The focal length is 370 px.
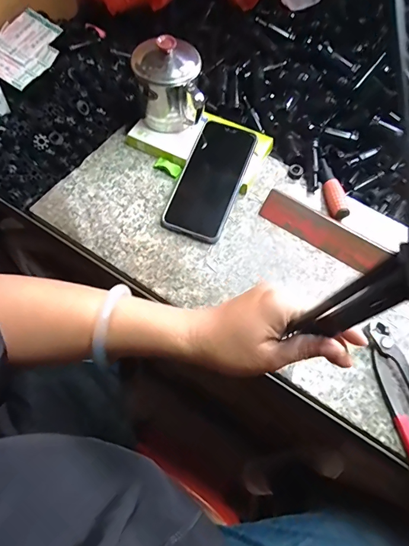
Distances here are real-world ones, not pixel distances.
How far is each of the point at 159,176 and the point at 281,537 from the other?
0.49 m

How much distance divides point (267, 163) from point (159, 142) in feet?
0.50

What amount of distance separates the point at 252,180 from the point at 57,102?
302 millimetres

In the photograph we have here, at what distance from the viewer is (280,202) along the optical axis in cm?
46.4

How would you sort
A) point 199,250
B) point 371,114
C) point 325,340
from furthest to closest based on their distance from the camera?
1. point 371,114
2. point 199,250
3. point 325,340

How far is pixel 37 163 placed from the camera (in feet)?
1.65

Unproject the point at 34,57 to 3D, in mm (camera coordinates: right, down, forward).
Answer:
(-241, -305, 521)

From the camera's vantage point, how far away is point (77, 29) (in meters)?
0.59

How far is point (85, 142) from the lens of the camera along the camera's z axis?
0.51 meters

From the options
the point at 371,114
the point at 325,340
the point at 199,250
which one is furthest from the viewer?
the point at 371,114

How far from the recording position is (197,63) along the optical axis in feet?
1.47

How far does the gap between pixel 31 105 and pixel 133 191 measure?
0.720ft

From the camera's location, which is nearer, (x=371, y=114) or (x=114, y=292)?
(x=114, y=292)

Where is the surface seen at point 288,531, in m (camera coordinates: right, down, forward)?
(0.107, 0.330, 0.470)

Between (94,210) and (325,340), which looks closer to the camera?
(325,340)

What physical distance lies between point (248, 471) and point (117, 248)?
2.572ft

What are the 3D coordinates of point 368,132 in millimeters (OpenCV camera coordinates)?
(224, -192, 501)

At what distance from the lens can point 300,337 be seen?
0.28m

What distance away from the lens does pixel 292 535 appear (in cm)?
46.4

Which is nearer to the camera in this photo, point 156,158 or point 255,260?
point 255,260

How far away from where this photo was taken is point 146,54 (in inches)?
17.90

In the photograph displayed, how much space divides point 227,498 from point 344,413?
0.73 m

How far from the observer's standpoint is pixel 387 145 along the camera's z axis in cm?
49.7
